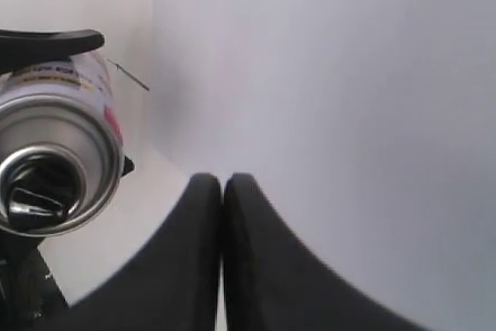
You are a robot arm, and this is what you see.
[INFO] the spray can at (43, 158) lateral side relative to the gripper: Left.
[INFO] forward distance from the gripper tips along the gripper's pointing direction to the spray can at (43, 158): 3.1 inches.
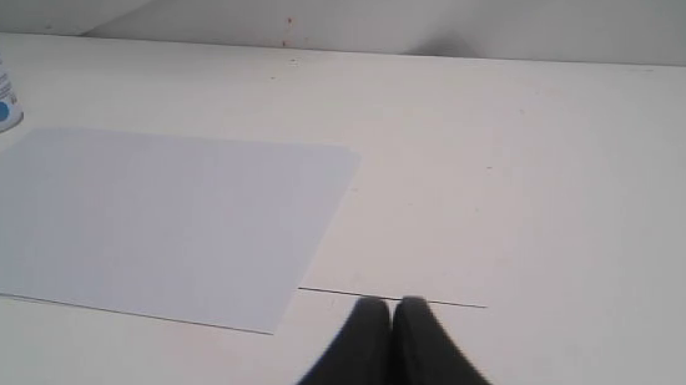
[INFO] the paper at (190, 229) lateral side relative to the gripper: Left.
[INFO] forward distance from the gripper tips along the gripper's pointing direction to the paper at (190, 229): 11.8 inches.
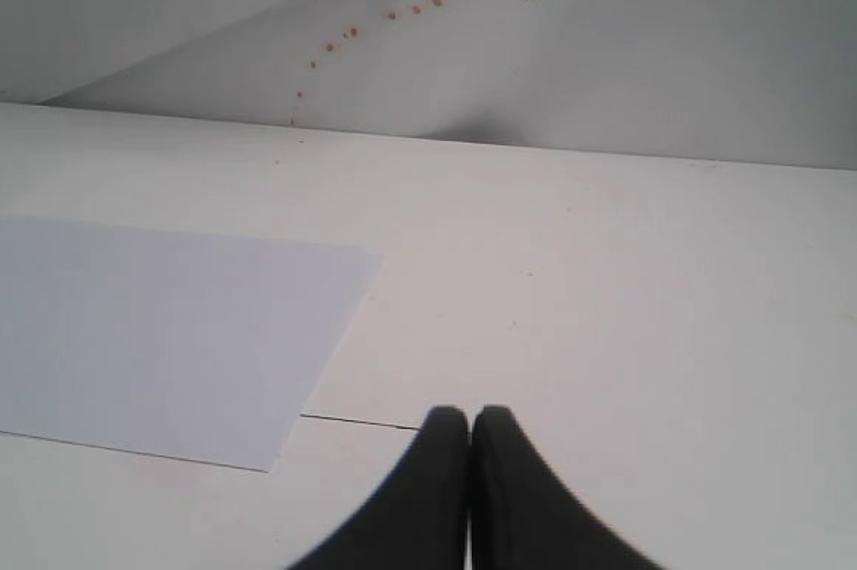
[INFO] the paper at (141, 341) lateral side relative to the gripper: Left.
[INFO] forward distance from the gripper tips along the gripper's pointing direction to the paper at (141, 341): 11.4 inches.
